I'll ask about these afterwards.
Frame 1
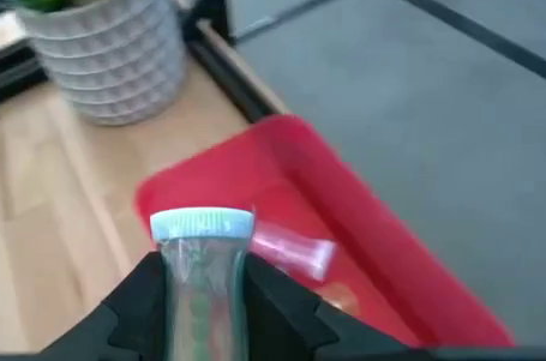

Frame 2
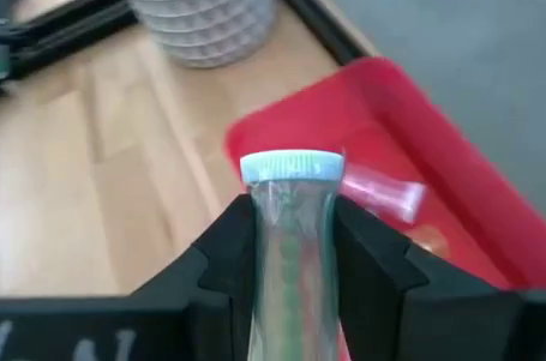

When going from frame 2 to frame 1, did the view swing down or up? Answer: up
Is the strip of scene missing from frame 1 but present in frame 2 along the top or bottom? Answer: bottom
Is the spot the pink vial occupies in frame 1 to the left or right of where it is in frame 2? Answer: left
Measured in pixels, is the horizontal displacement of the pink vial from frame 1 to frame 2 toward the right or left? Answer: right
